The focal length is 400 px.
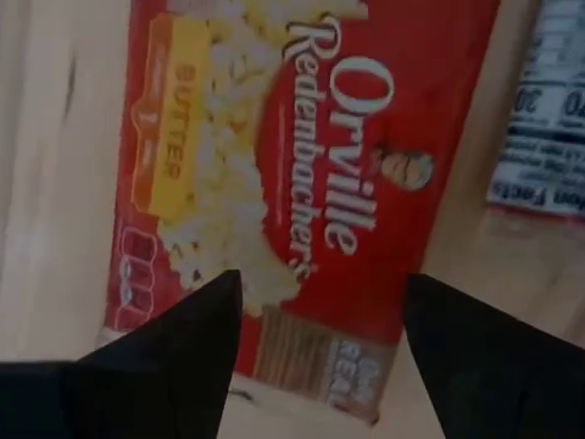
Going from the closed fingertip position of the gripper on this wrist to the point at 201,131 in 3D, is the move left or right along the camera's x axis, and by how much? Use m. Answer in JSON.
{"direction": "left", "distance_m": 0.037}

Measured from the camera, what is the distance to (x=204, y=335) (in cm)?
7.1

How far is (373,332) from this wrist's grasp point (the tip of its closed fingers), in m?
0.017

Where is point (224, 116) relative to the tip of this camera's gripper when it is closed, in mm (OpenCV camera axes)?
(-29, -49, 2)

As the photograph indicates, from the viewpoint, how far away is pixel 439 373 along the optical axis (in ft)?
0.278

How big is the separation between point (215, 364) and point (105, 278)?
0.371 ft

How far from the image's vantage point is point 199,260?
0.398 ft

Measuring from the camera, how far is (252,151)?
0.111m

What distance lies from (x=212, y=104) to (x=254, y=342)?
0.234 ft

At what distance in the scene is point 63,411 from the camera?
0.034 meters

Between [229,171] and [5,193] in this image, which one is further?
[5,193]

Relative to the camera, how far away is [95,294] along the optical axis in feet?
0.565

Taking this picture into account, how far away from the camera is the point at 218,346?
0.080 meters

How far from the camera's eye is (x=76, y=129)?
0.542 ft

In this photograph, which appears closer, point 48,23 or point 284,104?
point 284,104

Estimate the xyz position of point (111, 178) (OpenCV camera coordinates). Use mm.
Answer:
(-75, -17, 163)

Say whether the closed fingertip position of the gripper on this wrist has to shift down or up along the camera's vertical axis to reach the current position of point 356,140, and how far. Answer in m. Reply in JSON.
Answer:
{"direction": "up", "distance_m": 0.040}

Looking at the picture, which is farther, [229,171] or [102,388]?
[229,171]

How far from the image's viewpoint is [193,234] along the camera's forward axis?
121mm

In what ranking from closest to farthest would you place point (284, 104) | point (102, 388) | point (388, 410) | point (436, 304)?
point (102, 388), point (436, 304), point (284, 104), point (388, 410)

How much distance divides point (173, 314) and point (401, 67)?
3.05 inches

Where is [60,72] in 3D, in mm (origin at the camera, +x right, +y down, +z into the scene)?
(-97, -61, 163)

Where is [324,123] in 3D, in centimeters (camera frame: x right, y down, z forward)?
(0.8, -2.5, 10.4)

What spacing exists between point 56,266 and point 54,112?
6.7cm

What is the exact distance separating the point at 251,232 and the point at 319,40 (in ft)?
0.179

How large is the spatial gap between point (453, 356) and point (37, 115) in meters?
0.184

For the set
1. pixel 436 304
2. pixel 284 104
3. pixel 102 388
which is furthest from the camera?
pixel 284 104
